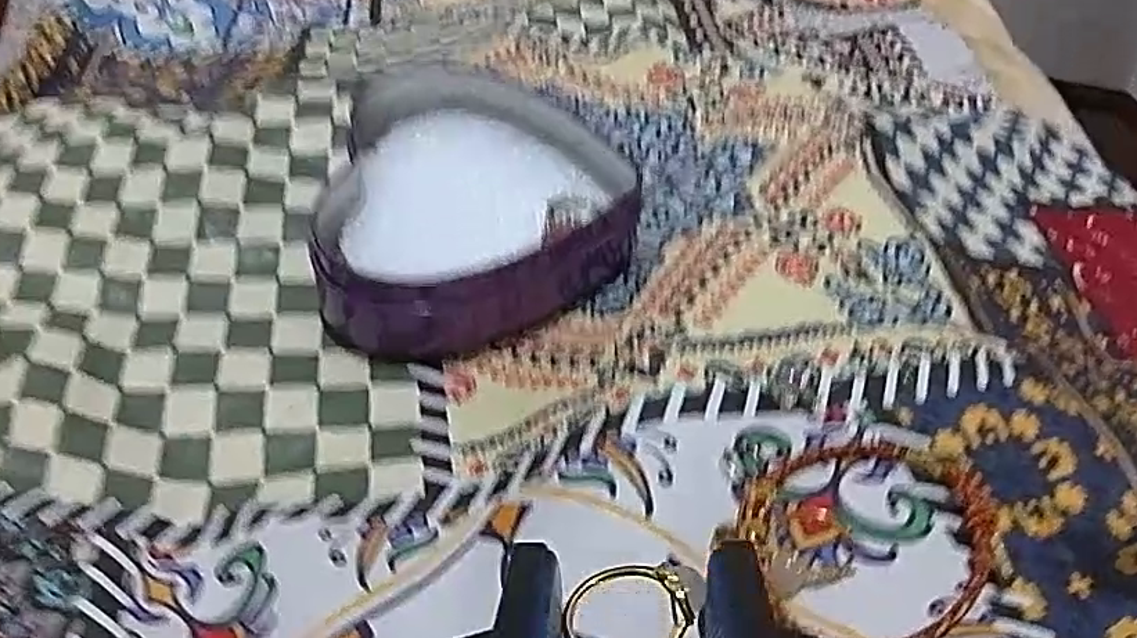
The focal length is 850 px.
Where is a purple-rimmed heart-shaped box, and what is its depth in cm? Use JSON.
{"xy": [385, 317], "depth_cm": 22.8}
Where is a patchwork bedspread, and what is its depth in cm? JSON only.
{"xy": [69, 504], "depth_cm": 17.1}
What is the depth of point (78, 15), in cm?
34.7
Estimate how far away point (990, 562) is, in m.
0.17
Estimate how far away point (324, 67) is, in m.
0.38
